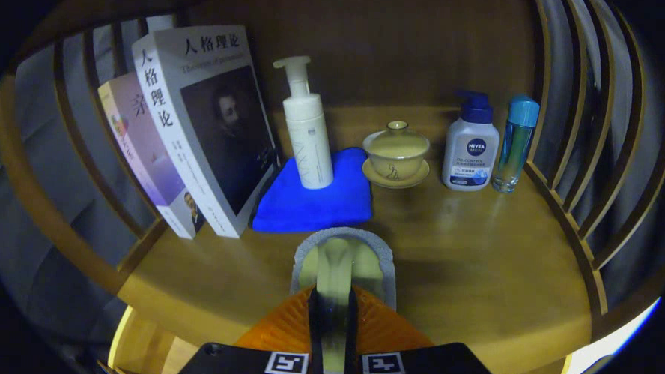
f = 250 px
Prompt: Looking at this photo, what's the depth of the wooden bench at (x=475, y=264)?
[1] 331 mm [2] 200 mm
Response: 2

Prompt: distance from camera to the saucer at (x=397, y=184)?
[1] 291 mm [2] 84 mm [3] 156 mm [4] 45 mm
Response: 1

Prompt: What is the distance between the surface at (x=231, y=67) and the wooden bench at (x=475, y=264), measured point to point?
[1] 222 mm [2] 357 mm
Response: 2

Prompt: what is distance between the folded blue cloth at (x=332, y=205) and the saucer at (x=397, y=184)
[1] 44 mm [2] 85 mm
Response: 2

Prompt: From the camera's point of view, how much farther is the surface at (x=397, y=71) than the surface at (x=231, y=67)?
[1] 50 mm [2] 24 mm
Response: 1

